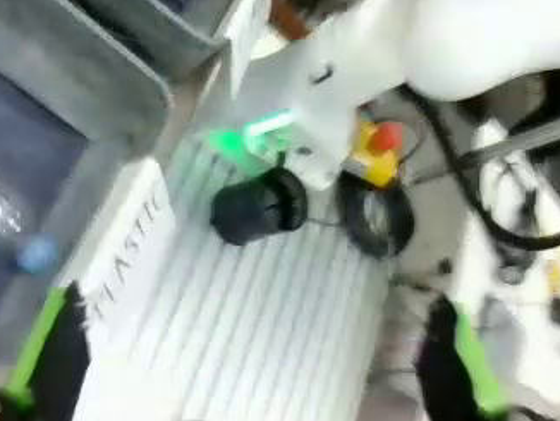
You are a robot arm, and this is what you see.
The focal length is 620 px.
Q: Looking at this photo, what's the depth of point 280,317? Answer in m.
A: About 0.835 m
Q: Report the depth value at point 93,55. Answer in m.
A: About 0.489 m
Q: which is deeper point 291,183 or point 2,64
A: Point 291,183
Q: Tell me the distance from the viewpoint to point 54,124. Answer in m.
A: About 0.517 m
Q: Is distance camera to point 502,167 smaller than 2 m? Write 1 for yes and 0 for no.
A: 1
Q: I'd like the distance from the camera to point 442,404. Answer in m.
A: About 0.124 m
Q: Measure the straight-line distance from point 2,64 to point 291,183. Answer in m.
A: About 0.397 m
